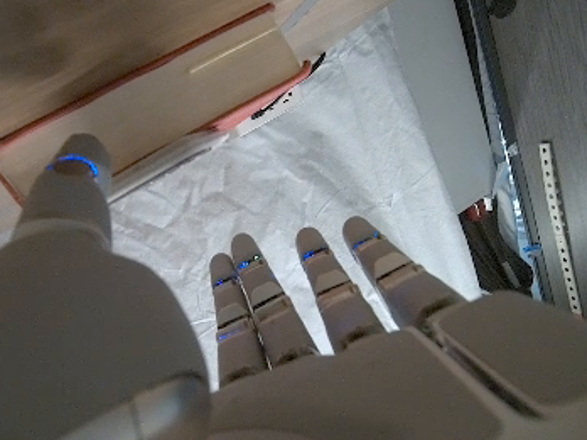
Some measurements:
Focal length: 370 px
Q: What distance is the surface at [245, 2] from the camera at (m)?
A: ~0.182 m
Q: Estimate depth: the surface at [166, 48]. I need it in m.
A: ~0.175 m
Q: Work out how far the surface at [243, 46] is from the camera's viewpoint. I need it in m.
A: ~0.198 m
Q: How do the surface at [543, 248] and the surface at [545, 29] compare, which is closer to the camera?
A: the surface at [545, 29]
Q: At what distance from the camera does the surface at [439, 95] appear (m)?
A: ~1.831 m
Q: Estimate the distance from the camera to the surface at [284, 81]. I need it in m.
A: ~0.207 m
